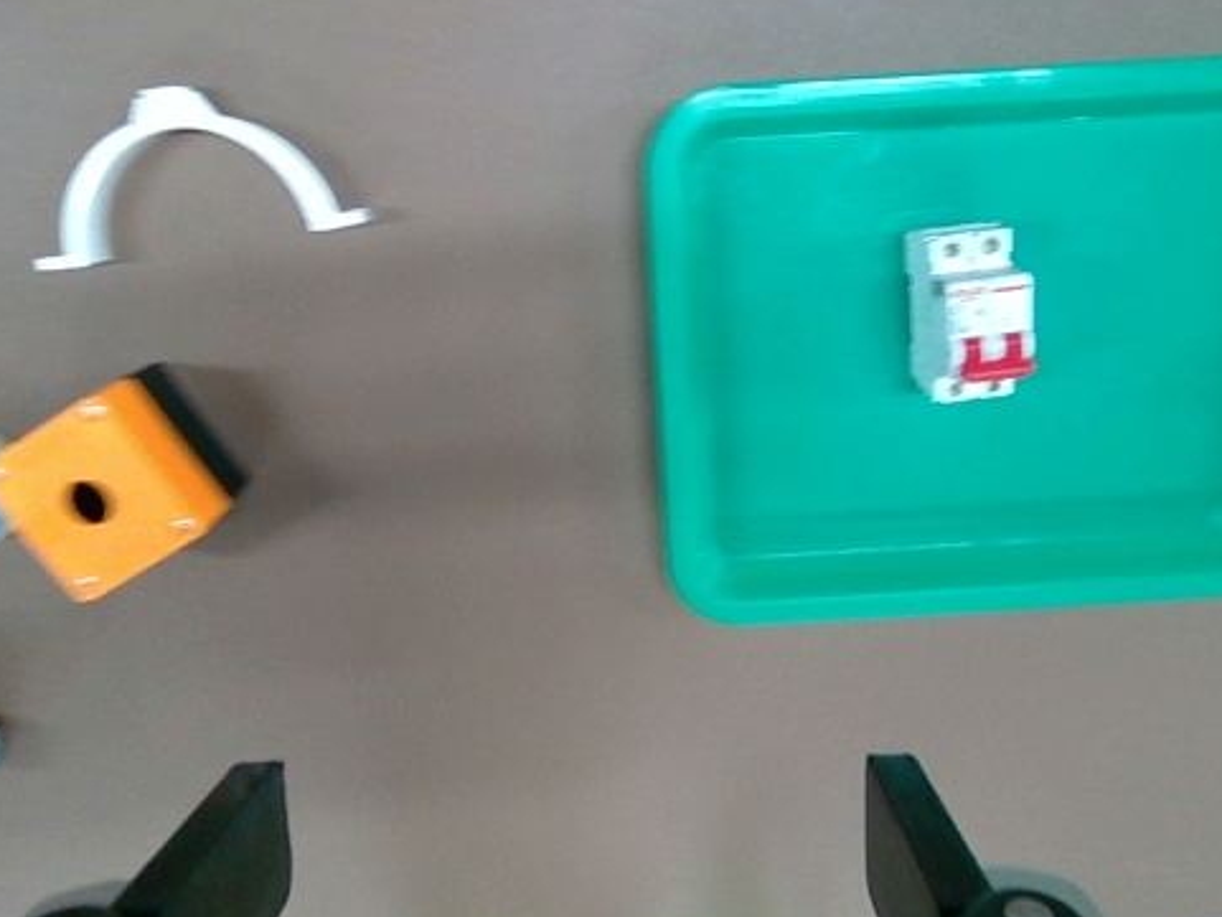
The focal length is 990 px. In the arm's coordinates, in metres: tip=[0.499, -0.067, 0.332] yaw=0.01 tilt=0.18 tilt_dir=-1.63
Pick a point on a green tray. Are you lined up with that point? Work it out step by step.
Green tray: pixel (1190, 204)
Where the gripper would land: (619, 340)
Error right in the image ≈ 0.274 m
Error up in the image ≈ 0.065 m
Image right, in the arm's axes = (cos(yaw), sin(yaw)) = (cos(0.01), sin(0.01)) = (1.000, 0.010)
Image up, in the arm's axes = (-sin(yaw), cos(yaw)) = (-0.010, 1.000)
Move = error right × image right + error up × image up = 0.274 × (1.000, 0.010) + 0.065 × (-0.010, 1.000) = (0.273, 0.068) m
New position = tip + move = (0.499, -0.067) + (0.273, 0.068) = (0.772, 0.001) m
Distance to move = √(0.273² + 0.068²) = 0.281 m
Lined up (within 0.02 m)? 0.281 ≥ 0.02, so no
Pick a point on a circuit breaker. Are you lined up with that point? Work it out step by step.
Circuit breaker: pixel (971, 293)
Where the gripper would land: (619, 340)
Error right in the image ≈ 0.153 m
Error up in the image ≈ 0.032 m
Image right, in the arm's axes = (cos(yaw), sin(yaw)) = (cos(0.01), sin(0.01)) = (1.000, 0.010)
Image up, in the arm's axes = (-sin(yaw), cos(yaw)) = (-0.010, 1.000)
Move = error right × image right + error up × image up = 0.153 × (1.000, 0.010) + 0.032 × (-0.010, 1.000) = (0.153, 0.034) m
New position = tip + move = (0.499, -0.067) + (0.153, 0.034) = (0.652, -0.033) m
Distance to move = √(0.153² + 0.034²) = 0.157 m
Lined up (within 0.02 m)? 0.157 ≥ 0.02, so no
